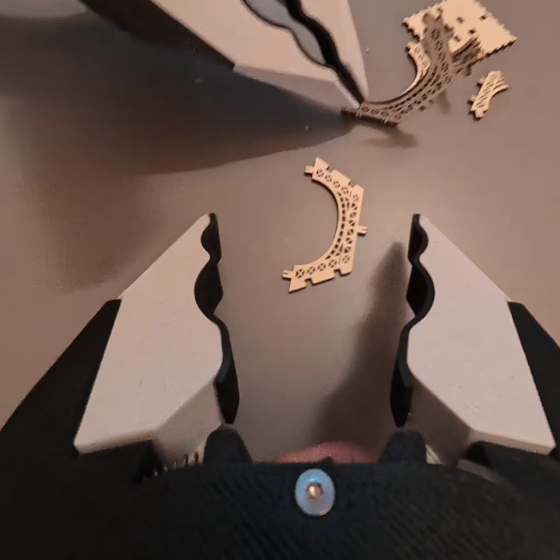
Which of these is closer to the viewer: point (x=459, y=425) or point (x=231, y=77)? point (x=459, y=425)
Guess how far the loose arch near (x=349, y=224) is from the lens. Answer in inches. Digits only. 6.4
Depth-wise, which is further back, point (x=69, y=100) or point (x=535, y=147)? point (x=69, y=100)
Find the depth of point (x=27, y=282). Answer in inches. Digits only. 6.8
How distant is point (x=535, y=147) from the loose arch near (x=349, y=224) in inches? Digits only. 4.2
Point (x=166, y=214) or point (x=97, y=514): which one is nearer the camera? point (x=97, y=514)
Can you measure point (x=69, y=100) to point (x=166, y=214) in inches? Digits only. 3.6
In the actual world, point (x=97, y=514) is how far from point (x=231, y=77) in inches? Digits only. 7.9
